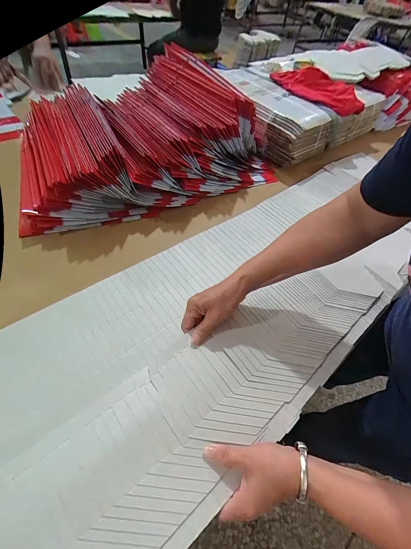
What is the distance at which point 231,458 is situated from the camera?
29.0cm

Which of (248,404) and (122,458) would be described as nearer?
(122,458)

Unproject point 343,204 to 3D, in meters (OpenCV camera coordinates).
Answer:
(0.185, -0.093, 0.328)

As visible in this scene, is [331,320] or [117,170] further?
[117,170]

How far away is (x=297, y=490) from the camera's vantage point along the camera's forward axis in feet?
0.87

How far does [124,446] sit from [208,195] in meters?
0.57

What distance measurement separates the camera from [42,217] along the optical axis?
1.652ft

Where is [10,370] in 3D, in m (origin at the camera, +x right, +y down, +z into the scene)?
(-0.295, 0.145, 0.371)

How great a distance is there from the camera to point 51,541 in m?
0.25

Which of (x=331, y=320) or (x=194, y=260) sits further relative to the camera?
(x=194, y=260)

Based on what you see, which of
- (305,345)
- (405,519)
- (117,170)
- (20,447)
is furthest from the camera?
(117,170)

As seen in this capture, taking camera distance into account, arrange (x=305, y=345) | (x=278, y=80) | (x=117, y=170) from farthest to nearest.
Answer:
1. (x=278, y=80)
2. (x=117, y=170)
3. (x=305, y=345)

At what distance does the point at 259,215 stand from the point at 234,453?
513mm

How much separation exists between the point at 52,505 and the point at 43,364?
178 mm

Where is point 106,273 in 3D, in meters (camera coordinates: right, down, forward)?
(-0.206, -0.002, 0.509)

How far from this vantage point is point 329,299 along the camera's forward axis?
45.7 cm

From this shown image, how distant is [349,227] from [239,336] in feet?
0.73

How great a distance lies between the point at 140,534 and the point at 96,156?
566 millimetres

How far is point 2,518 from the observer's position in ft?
0.84

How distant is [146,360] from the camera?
14.53 inches

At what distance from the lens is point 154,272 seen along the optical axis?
0.48 metres

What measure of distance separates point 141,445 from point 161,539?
0.09 m

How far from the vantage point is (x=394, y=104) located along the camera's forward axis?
100.6 centimetres
